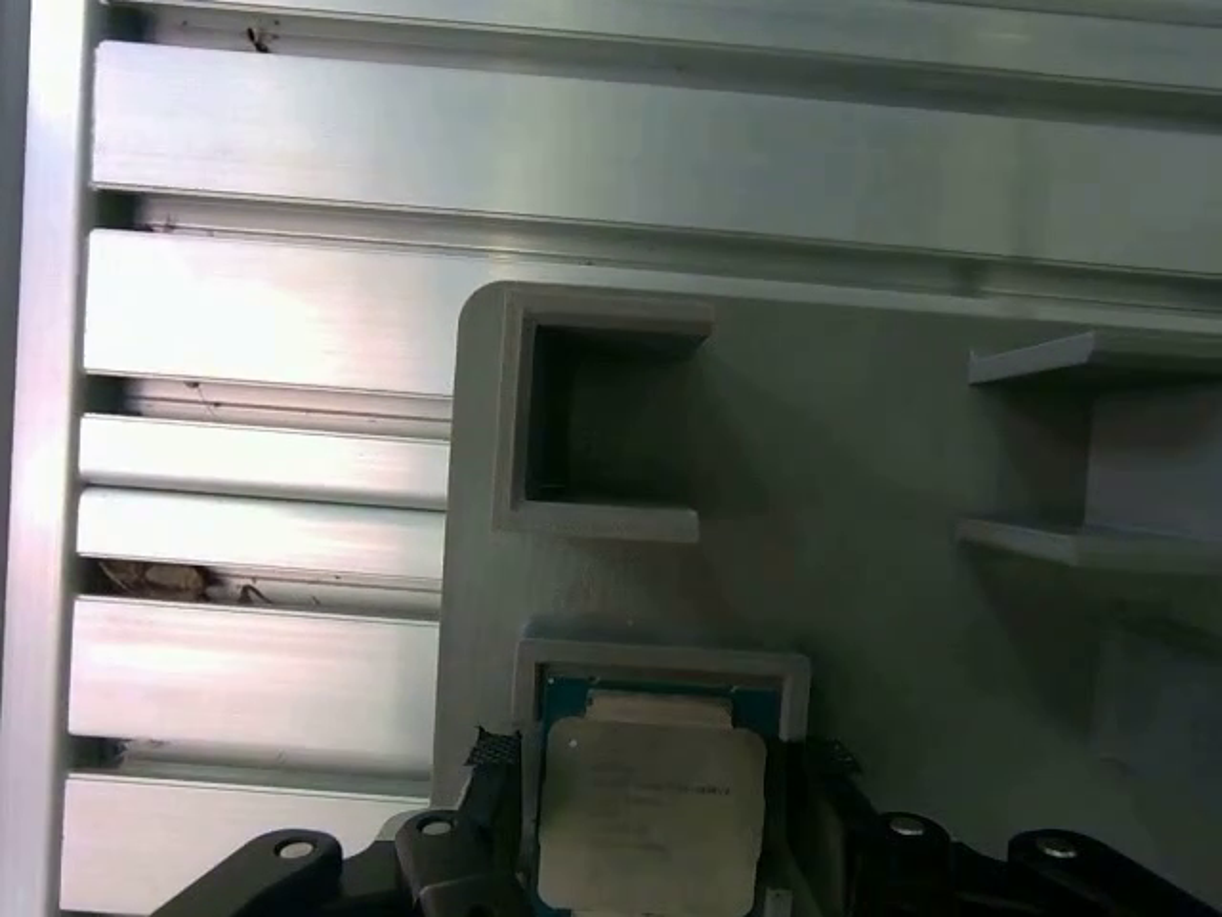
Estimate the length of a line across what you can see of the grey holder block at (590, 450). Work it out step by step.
Actual size ≈ 3.8 cm
Edges: (585, 535), (602, 295)
Apparent size = √((602 − 585)² + (535 − 295)²) = 241 px
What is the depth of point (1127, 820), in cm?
16.2
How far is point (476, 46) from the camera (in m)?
0.161
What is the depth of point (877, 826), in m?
0.117
